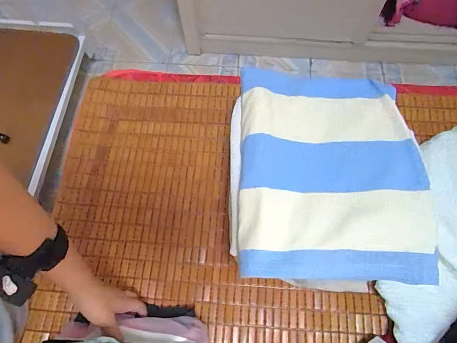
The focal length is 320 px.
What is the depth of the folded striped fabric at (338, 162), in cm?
46.0
